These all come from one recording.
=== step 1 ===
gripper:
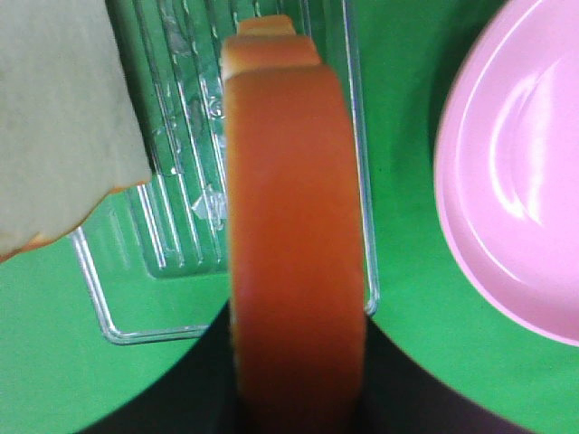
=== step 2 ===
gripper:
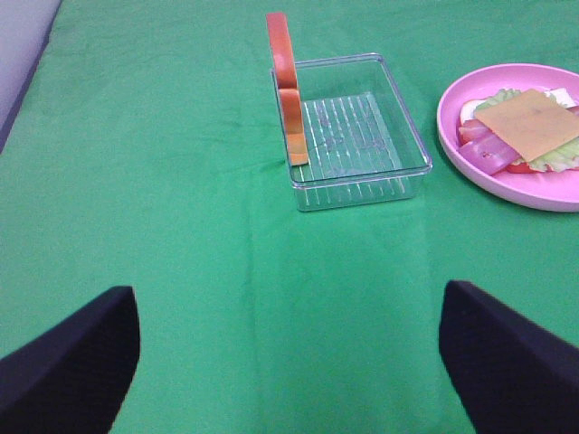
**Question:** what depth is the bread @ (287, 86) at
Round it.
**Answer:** 16 inches

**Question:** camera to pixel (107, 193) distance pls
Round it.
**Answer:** 19 inches

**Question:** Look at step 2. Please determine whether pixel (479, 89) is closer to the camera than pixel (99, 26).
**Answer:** yes

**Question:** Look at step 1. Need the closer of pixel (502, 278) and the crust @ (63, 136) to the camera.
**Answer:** the crust @ (63, 136)

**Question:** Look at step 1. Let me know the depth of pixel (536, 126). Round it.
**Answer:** 8 inches

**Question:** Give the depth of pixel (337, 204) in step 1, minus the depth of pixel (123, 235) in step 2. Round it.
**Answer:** -15 inches

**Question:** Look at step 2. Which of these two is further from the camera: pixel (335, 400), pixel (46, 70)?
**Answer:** pixel (46, 70)

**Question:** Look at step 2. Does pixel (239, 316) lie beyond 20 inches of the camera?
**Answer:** no

